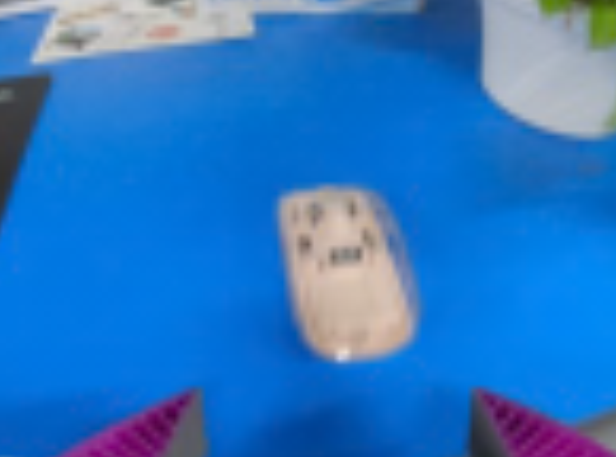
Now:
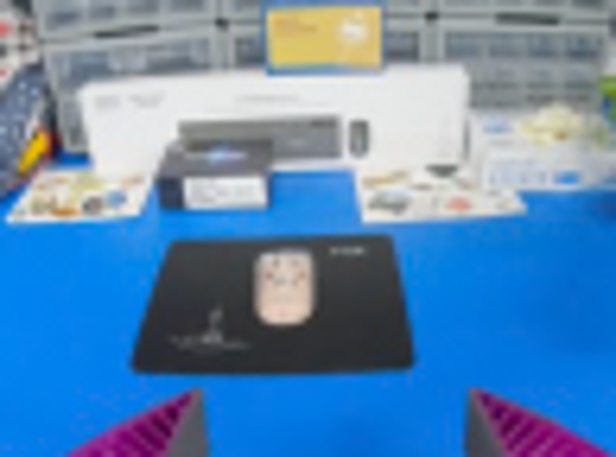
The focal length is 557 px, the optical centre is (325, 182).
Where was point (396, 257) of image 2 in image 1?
[45, 100]
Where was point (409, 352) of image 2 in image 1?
out of view
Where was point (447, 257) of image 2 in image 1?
[114, 94]
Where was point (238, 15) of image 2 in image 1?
out of view
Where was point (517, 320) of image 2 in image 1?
[173, 175]
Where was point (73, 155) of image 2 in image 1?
out of view
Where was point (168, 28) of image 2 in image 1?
out of view
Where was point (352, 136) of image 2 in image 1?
out of view
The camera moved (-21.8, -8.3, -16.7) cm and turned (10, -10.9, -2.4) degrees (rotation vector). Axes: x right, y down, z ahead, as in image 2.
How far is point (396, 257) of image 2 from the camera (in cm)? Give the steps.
Match in image 1: (45, 100)
Lens distortion: too large to triangulate
Depth by eye ≈ 60.9 cm
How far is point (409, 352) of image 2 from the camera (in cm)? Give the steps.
Match in image 1: out of view, so can't triangulate
Depth by eye ≈ 48.3 cm
